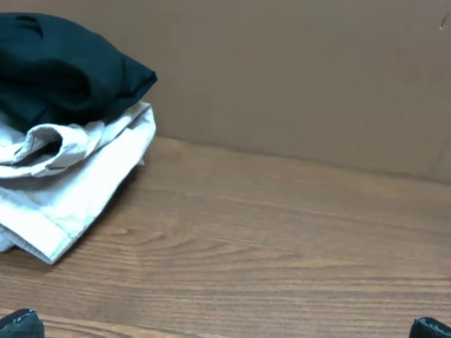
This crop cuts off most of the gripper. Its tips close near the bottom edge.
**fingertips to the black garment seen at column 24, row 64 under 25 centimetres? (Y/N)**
N

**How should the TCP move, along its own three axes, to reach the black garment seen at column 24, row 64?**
16.9 centimetres to the left, 3.2 centimetres up, 26.1 centimetres forward

